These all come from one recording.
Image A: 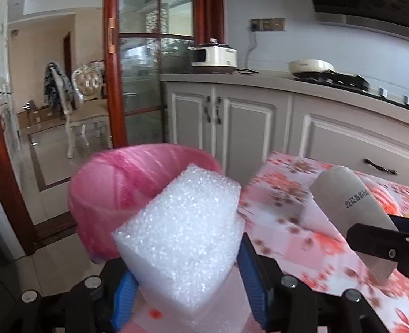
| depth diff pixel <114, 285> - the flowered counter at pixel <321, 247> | -0.21 meters |
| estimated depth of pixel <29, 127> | 3.82 meters |
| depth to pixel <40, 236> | 1.07 meters |
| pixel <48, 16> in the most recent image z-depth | 3.02 meters |
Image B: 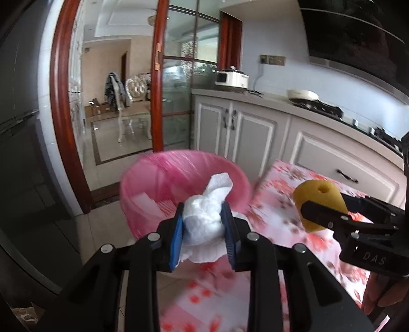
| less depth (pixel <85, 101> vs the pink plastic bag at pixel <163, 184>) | the pink plastic bag at pixel <163, 184> |
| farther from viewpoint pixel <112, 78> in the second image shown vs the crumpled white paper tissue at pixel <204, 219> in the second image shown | pixel <112, 78> in the second image shown |
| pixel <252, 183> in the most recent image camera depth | 0.98 meters |
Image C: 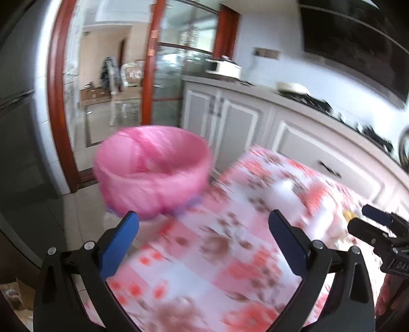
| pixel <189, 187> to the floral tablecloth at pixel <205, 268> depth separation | 0.06 meters |
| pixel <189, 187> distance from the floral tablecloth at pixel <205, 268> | 0.13 meters |
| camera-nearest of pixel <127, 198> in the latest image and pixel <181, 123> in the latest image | pixel <127, 198> in the latest image |
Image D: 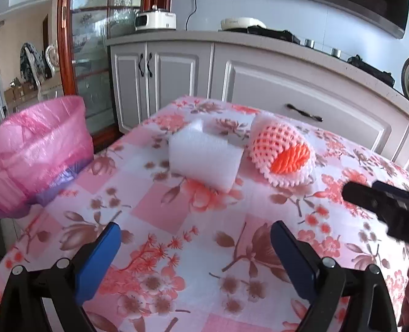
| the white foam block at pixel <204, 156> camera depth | 0.20 meters |
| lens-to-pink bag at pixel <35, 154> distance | 0.15 meters |
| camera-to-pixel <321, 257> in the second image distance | 0.20 meters |
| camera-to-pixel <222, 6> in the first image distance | 1.37 meters |
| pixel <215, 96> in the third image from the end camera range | 0.99 meters |
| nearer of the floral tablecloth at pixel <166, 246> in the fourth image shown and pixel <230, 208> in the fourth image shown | the floral tablecloth at pixel <166, 246> in the fourth image shown |
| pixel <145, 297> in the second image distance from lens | 0.04 meters |
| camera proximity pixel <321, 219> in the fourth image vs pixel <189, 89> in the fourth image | pixel <321, 219> in the fourth image |
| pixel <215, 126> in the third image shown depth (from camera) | 1.03 meters |
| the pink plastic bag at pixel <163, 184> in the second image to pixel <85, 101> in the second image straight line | 5.41 meters |
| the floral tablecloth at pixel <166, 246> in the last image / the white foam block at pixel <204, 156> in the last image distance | 0.10 meters |
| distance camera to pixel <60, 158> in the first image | 2.25 meters |
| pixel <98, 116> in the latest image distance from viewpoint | 1.26 meters |
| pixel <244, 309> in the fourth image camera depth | 0.12 meters |
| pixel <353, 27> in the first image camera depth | 0.85 meters |
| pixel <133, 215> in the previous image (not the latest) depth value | 0.10 meters |
